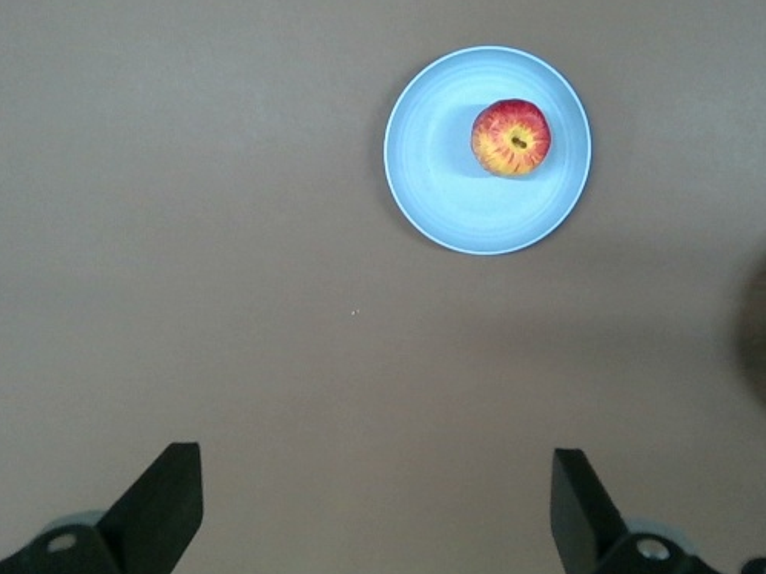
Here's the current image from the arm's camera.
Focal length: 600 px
Question: The apple at column 510, row 132 sideways from the fingers: how far?
a) left 95 mm b) right 95 mm
Answer: b)

Question: In the gripper frame, how far must I translate up or down so I'm aligned with the apple at column 510, row 132?
a) down 142 mm b) up 142 mm
Answer: b)

Question: Along the tool's pointing axis, how far past the tip is the apple at column 510, row 132?
a) 383 mm b) 191 mm
Answer: a)

